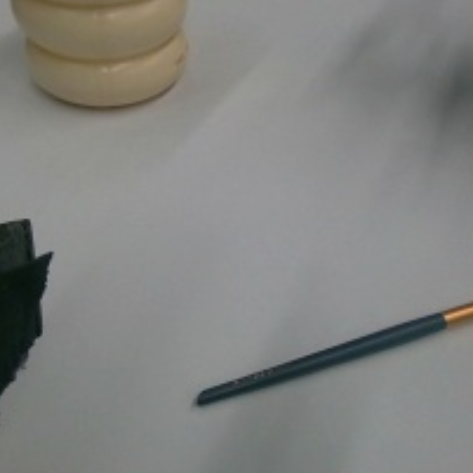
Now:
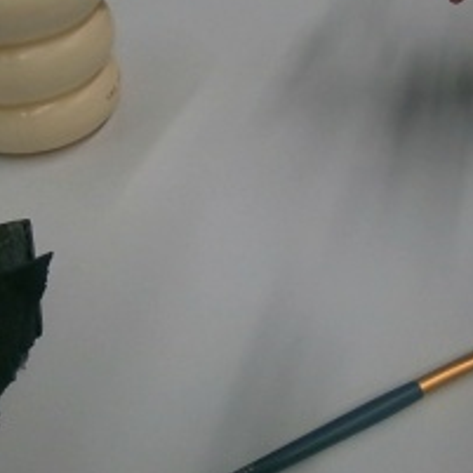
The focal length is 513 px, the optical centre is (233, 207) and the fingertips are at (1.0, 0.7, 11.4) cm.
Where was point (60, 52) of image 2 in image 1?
[140, 16]
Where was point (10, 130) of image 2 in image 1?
[91, 84]
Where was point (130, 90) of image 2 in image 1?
[194, 63]
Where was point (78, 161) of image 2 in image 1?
[146, 118]
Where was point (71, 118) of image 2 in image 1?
[144, 78]
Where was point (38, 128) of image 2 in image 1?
[116, 84]
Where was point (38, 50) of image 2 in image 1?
[123, 12]
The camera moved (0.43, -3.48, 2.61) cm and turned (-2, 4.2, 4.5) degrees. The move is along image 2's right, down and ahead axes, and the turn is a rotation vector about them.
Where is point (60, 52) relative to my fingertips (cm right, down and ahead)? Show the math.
Same point in image 1: (140, 16)
Lens distortion: small
Without the rotation = (140, 16) rotated by (2, -4.2, -4.5) degrees = (83, 1)
Parallax in y = 1 - 52 = -51 px
Pixels from centre = 1 - 207 = -206 px
Depth = (focal length · move down - pixels from centre · move ahead) / parallax = (513 · (-3.48) - (-206) · 2.61) / (-51) = (-1785.24 - (-537.66)) / (-51) = -1247.58 / (-51) = 24.5 cm
Right of the camera = (x - centre x) · depth / focal length = (60 - 233) · 24.5 / 513 = -8.3 cm
Down from the camera = (y - centre y) · depth / focal length = (52 - 207) · 24.5 / 513 = -7.4 cm
Offset = (right, down, depth) - fingertips = (-8.3, -7.4, 24.5) - (1.0, 0.7, 11.4) = (-9.3, -8.1, 13.1) cm
Between the fingers? no
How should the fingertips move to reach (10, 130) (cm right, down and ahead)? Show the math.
Same point in image 1: (91, 84)
Lens distortion: small
Without the rotation = (91, 84) rotated by (2, -4.2, -4.5) degrees = (38, 75)
Parallax in y = 75 - 130 = -55 px
Pixels from centre = 75 - 207 = -132 px
Depth = (focal length · move down - pixels from centre · move ahead) / parallax = (513 · (-3.48) - (-132) · 2.61) / (-55) = (-1785.24 - (-344.52)) / (-55) = -1440.72 / (-55) = 26.2 cm
Right of the camera = (x - centre x) · depth / focal length = (10 - 233) · 26.2 / 513 = -11.4 cm
Down from the camera = (y - centre y) · depth / focal length = (130 - 207) · 26.2 / 513 = -3.9 cm
Offset = (right, down, depth) - fingertips = (-11.4, -3.9, 26.2) - (1.0, 0.7, 11.4) = (-12.4, -4.6, 14.8) cm
Between the fingers? no
